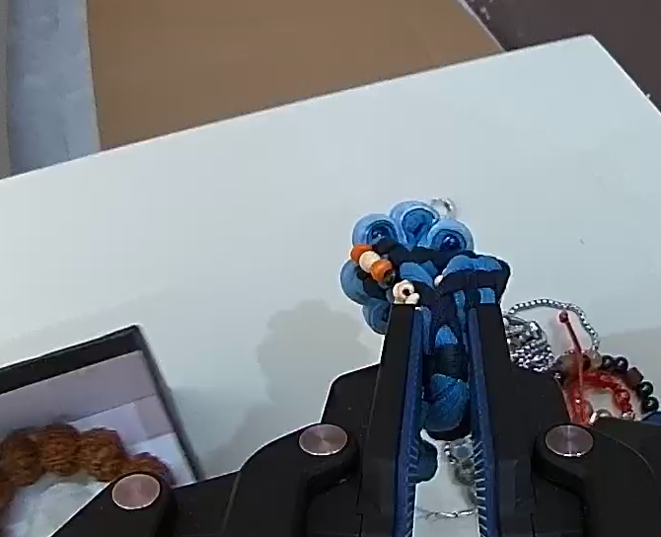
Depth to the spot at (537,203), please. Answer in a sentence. The estimated depth of the spot at (537,203) from the camera is 10.9 inches.
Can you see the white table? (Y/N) Y
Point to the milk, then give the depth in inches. I don't see any milk in this image.
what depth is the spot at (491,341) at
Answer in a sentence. The estimated depth of the spot at (491,341) from the camera is 4.3 inches.
